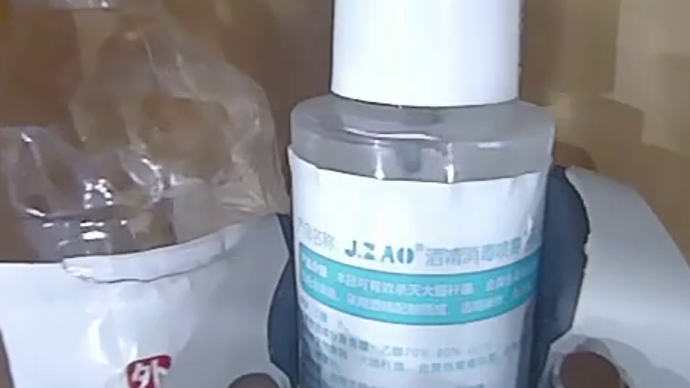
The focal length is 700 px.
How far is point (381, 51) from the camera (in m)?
0.094
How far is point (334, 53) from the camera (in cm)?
9.9
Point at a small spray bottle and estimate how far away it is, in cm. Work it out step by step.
Location: (417, 169)
Edges: (294, 179), (542, 202)
Size in the image = √((542 − 294)² + (202 − 179)²) = 249 px
True size ≈ 3.5 cm
Distance = focal length × true size / size in the image = 700 × 3.5 / 249 = 9.8 cm
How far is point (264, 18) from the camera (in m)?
0.149
